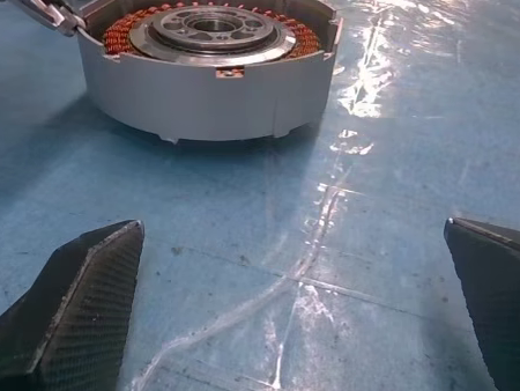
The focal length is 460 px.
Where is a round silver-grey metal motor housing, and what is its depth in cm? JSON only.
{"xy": [190, 88], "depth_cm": 12.8}
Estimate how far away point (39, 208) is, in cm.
12.2
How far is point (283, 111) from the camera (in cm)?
14.2
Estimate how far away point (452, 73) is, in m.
0.209
